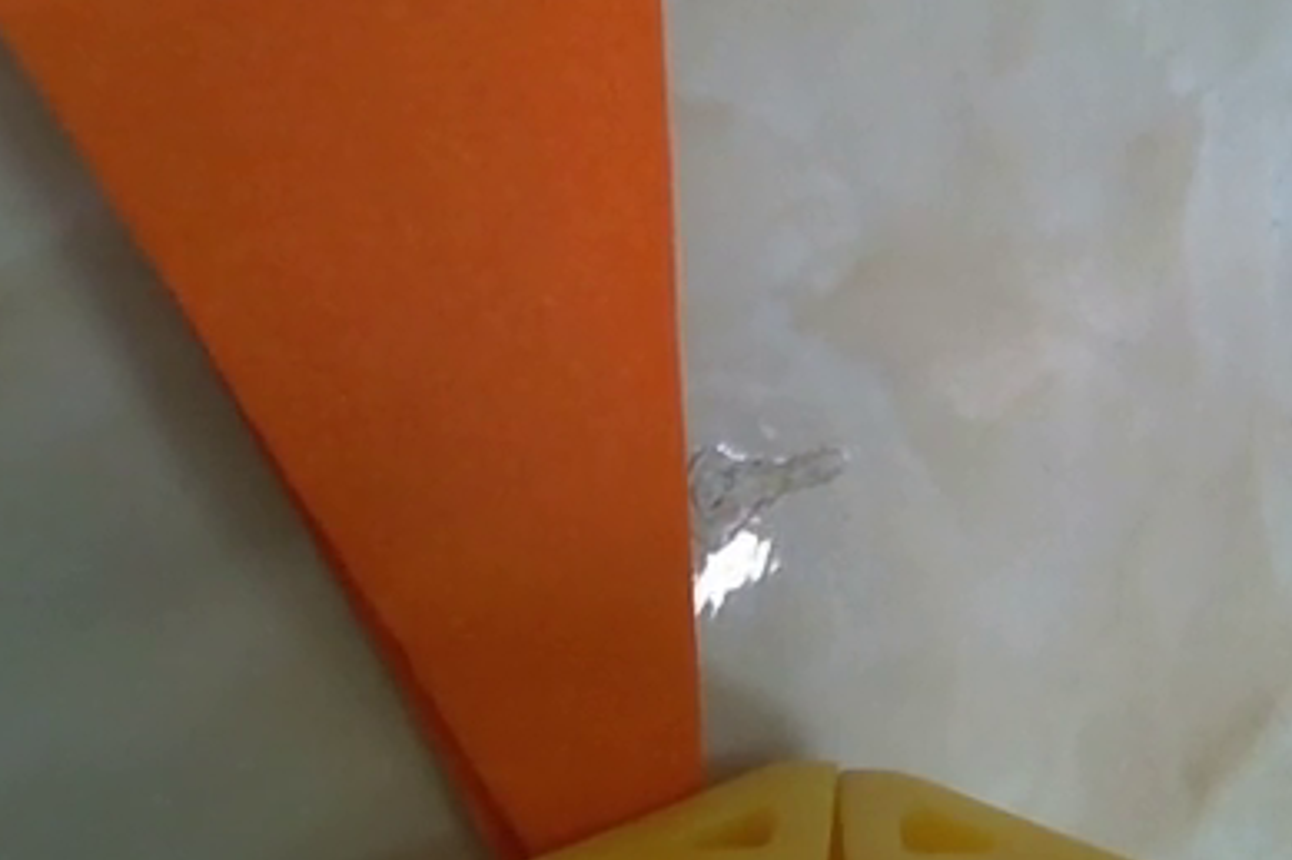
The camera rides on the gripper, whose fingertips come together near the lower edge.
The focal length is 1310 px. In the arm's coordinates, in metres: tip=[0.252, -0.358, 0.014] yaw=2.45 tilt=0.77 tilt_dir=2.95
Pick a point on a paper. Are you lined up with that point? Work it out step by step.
Paper: at (350, 44)
Going straight down, the gripper lands at: (821, 821)
Error right in the image ≈ -0.033 m
Error up in the image ≈ 0.053 m
Image right, in the arm's axes = (cos(yaw), sin(yaw)) = (cos(2.45), sin(2.45)) = (-0.770, 0.638)
Image up, in the arm's axes = (-sin(yaw), cos(yaw)) = (-0.638, -0.770)
Move = error right × image right + error up × image up = -0.033 × (-0.770, 0.638) + 0.053 × (-0.638, -0.770) = (-0.008, -0.062) m
Goal = tip + move = (0.252, -0.358) + (-0.008, -0.062) = (0.244, -0.420) m
Distance to move = √((-0.008)² + (-0.062)²) = 0.063 m
Lined up (within 0.02 m)? 0.063 ≥ 0.02, so no
